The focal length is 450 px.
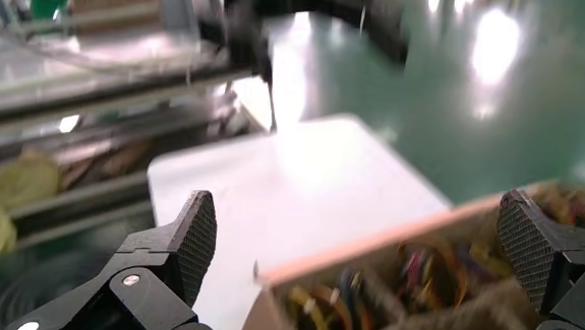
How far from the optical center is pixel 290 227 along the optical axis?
94.2 centimetres

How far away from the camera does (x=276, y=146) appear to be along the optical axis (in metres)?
1.24

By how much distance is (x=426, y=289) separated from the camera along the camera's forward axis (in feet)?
1.33

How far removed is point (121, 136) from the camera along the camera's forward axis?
1929 mm

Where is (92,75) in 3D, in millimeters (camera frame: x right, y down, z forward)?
(-598, -268, 1386)

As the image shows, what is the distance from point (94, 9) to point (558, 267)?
7.136ft

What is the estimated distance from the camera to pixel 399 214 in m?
0.95

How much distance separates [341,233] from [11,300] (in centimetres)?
77.4

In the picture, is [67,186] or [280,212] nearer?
[280,212]

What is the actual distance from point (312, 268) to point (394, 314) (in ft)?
0.30

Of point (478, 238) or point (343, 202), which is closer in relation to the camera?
point (478, 238)

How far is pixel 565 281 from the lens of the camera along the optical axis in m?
0.10

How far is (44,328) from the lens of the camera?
3.44 inches

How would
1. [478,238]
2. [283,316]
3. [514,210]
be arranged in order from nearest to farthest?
1. [514,210]
2. [283,316]
3. [478,238]

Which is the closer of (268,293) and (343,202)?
(268,293)

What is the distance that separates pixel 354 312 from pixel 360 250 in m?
0.08

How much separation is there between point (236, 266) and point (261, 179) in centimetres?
29.9

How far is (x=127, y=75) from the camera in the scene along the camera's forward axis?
1.39 metres

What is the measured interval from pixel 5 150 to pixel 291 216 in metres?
1.52

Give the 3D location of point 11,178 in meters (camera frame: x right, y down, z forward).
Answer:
(-0.910, 0.045, 1.506)

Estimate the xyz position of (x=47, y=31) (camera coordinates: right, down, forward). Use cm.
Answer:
(-101.1, -55.1, 192.7)

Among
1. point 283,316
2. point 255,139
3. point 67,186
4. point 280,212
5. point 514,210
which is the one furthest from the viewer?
point 67,186

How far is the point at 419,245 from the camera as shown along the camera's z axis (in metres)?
0.47
